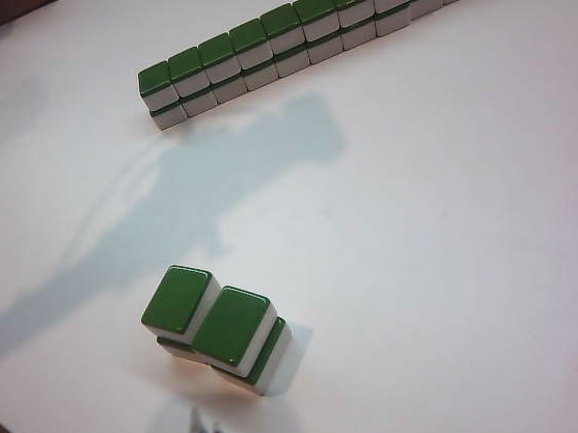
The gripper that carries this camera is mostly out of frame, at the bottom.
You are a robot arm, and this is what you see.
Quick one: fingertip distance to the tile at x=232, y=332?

0.165 metres

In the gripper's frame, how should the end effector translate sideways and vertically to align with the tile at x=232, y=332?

0.004 metres to the left / 0.095 metres down

